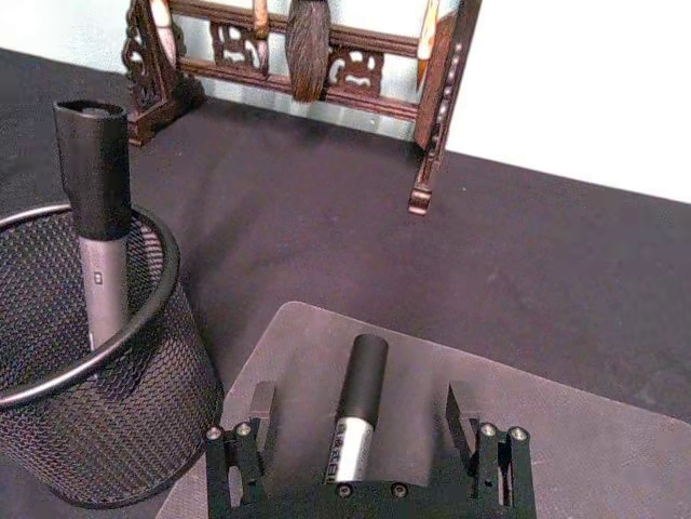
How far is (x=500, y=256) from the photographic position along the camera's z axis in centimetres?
29.5

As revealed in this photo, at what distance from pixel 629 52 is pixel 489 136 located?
0.111m

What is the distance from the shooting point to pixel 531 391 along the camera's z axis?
222mm

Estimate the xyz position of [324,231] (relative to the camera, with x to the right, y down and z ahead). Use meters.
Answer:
(-0.013, -0.020, 0.307)

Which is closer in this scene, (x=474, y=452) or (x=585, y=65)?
(x=474, y=452)

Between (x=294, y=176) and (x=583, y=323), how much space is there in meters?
0.236

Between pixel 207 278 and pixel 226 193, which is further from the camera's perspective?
pixel 226 193

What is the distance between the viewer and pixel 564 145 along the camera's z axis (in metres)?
0.352

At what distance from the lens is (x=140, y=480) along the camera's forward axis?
17.2 centimetres

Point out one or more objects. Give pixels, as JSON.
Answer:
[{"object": "clear mat", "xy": [605, 434]}, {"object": "water-based marker", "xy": [358, 381]}]

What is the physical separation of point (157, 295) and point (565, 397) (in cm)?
20.5

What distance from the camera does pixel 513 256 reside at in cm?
29.6

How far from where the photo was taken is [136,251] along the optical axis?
0.574ft

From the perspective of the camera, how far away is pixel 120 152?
0.138 metres

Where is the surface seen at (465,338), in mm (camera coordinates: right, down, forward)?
(71, 46, 245)

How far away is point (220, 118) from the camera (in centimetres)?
41.4

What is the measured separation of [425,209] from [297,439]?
193 mm
